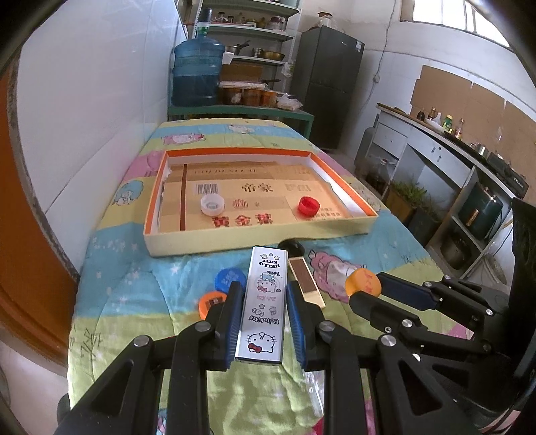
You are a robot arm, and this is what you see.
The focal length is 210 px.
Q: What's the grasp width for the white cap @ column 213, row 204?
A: Around 3.1 centimetres across.
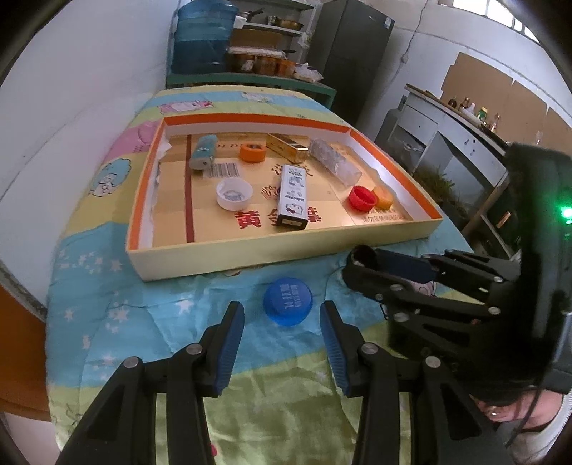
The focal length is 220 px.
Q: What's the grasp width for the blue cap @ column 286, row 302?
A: Around 2.9 centimetres across.
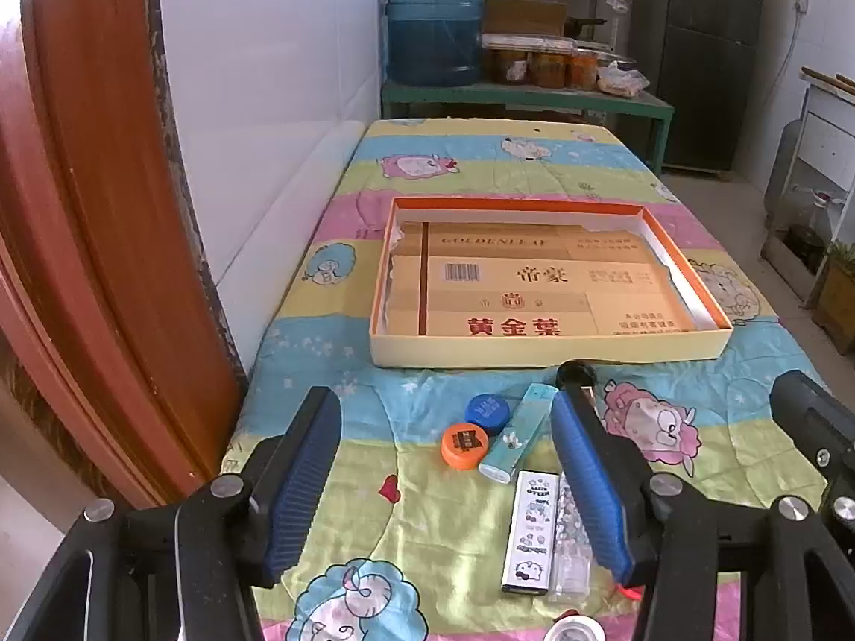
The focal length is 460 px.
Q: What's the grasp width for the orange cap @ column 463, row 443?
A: Around 3.0 centimetres across.
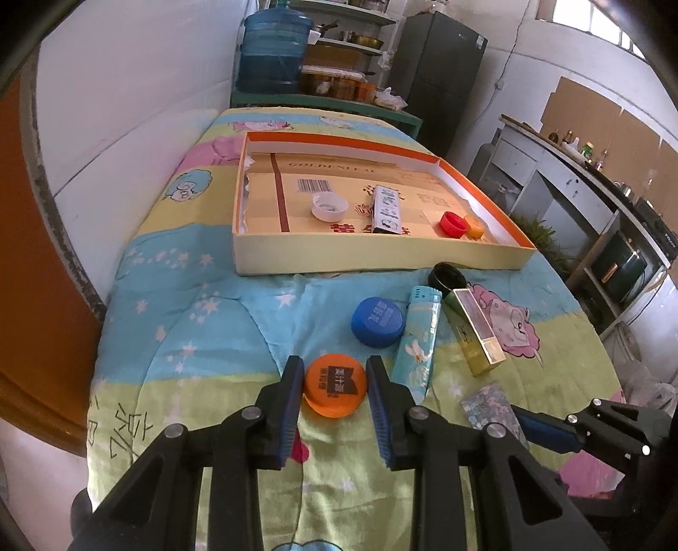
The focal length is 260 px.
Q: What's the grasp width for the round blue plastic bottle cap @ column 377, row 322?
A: Around 2.9 centimetres across.
